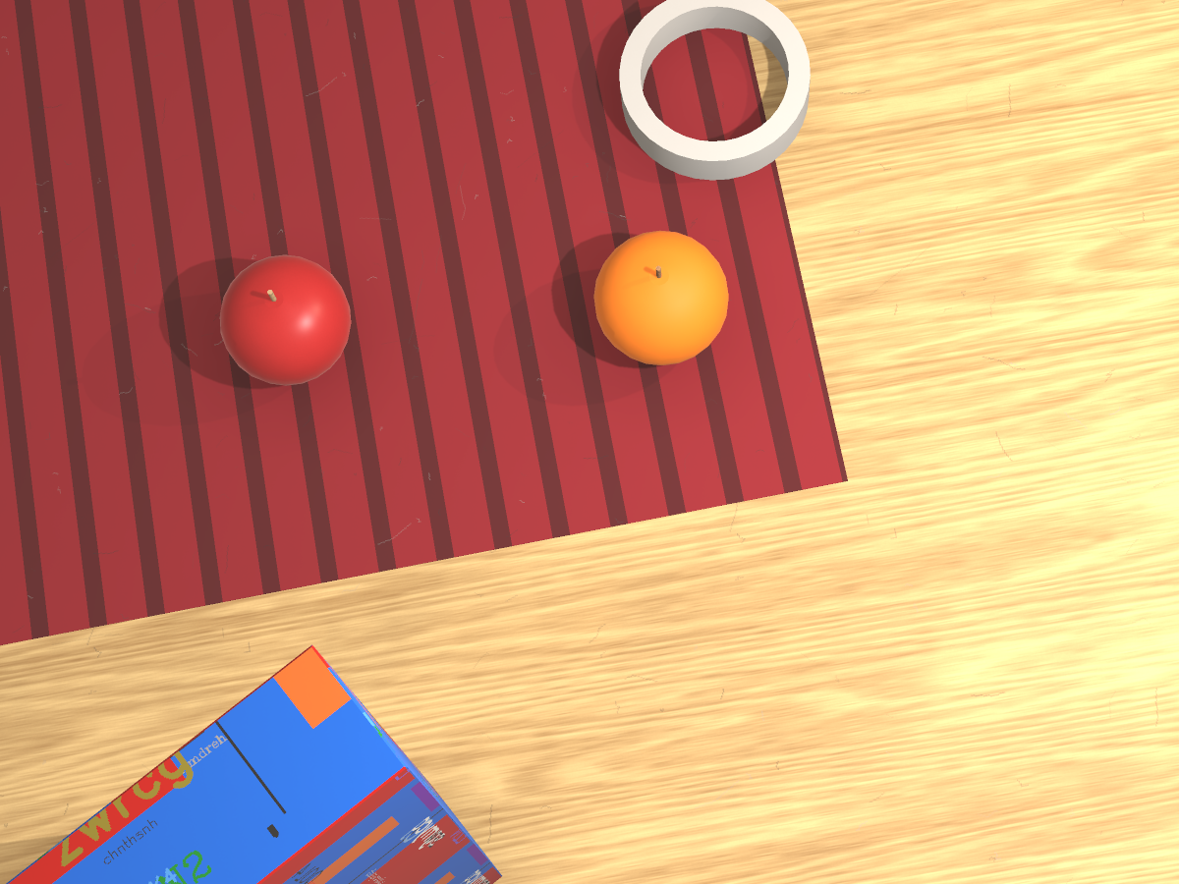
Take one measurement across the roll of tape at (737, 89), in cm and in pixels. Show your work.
True size: about 9.6 cm
Endpoints: (620, 89), (809, 89)
Size in the image = 809 - 620 = 189 px
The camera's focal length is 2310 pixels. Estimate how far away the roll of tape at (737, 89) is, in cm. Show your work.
Depth = focal length * true size / size in the image = 2310 * 9.6 / 189 = 117.3 cm
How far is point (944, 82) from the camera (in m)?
1.202
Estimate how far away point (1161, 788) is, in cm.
108.9
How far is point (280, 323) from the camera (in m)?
1.123
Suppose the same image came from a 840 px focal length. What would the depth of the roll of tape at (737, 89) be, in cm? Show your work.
Depth = focal length * true size / size in the image = 840 * 9.6 / 189 = 42.7 cm
